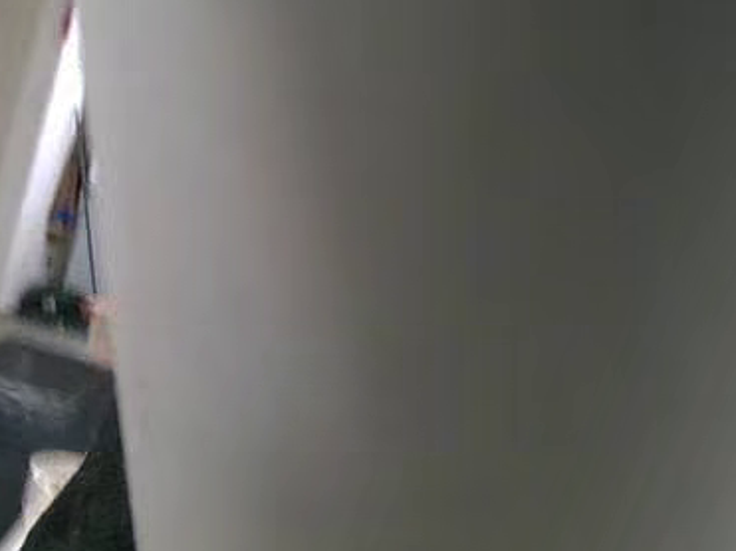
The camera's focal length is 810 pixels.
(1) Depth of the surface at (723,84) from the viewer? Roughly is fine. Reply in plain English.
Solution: Along the camera's viewing axis, the surface at (723,84) is 49 millimeters out.
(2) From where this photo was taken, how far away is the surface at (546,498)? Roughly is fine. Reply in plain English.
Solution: The camera's distance to the surface at (546,498) comes out to 56 millimeters.
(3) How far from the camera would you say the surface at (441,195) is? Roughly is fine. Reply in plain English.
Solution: The distance between the lens and the surface at (441,195) is 50 millimeters.
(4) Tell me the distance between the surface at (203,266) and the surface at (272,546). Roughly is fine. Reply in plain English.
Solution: The vector from the surface at (203,266) to the surface at (272,546) has a length of 22 millimeters.
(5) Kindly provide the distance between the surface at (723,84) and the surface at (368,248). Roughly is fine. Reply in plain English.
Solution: Going straight from the surface at (723,84) to the surface at (368,248) covers 22 millimeters.
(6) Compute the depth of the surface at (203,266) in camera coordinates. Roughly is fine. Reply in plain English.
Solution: Measured from the camera, the surface at (203,266) is 55 millimeters away.
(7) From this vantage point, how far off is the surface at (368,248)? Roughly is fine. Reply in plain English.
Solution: The range from the camera to the surface at (368,248) is 51 millimeters.
